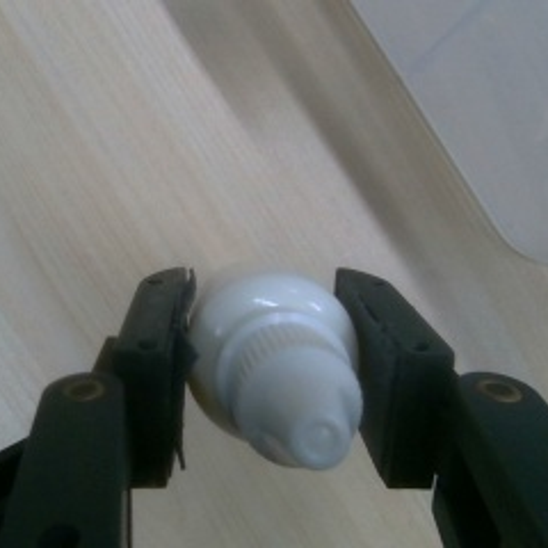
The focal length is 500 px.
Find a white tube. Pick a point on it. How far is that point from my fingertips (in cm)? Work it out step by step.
Where the fingertips would meet: pixel (252, 302), depth ≈ 11.2 cm
White tube: pixel (275, 373), depth ≈ 7.1 cm
Ahead = object depth - fingertip depth = 7.1 - 11.2 = -4.1 cm
Right of the fingertips ≈ 0.0 cm
Down from the fingertips ≈ 0.8 cm
Straight-line distance = √(ahead² + right² + down²) = √((-4.1)² + 0.0² + 0.8²) = 4.2 cm
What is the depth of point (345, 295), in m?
0.10
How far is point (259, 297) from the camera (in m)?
0.09
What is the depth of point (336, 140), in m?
0.18
